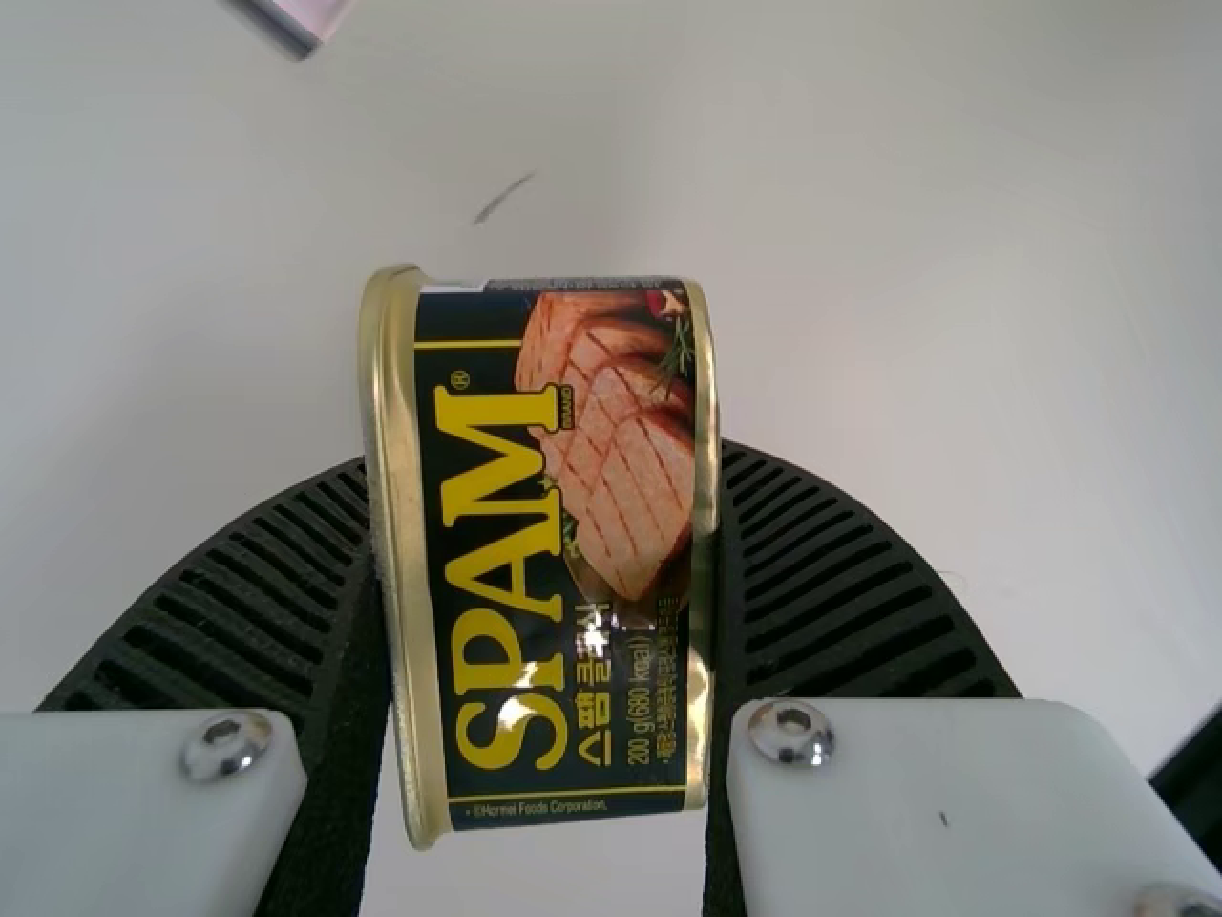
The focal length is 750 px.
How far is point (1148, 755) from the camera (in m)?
0.25
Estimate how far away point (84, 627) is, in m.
0.24
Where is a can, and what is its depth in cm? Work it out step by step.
Location: (545, 447)
Opposite edges: (530, 279), (570, 819)
Span in pixels = sqrt((570 - 530)^2 + (819 - 279)^2) = 541 px
Real span ≈ 7.9 cm
Distance from the camera = focal length * real span / span in pixels = 750 * 7.9 / 541 = 11.0 cm
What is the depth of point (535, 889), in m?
0.25
